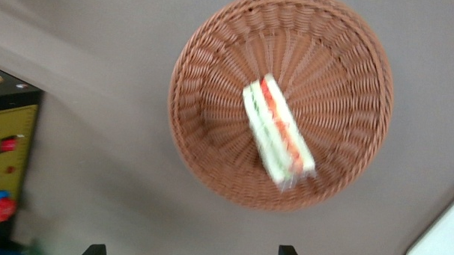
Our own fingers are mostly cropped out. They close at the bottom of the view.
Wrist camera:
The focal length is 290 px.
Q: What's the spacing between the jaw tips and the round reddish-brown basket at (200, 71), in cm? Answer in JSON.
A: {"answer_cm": 30.7}
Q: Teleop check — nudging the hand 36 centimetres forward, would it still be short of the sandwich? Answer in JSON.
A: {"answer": false}
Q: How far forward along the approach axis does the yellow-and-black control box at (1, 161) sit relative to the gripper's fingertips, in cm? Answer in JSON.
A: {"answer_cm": 29.0}
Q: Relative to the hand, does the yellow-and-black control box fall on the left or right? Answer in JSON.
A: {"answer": "left"}
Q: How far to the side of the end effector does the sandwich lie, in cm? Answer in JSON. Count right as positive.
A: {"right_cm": 8.8}
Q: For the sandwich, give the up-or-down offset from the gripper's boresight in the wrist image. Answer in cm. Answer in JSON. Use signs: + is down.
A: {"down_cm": -3.8}
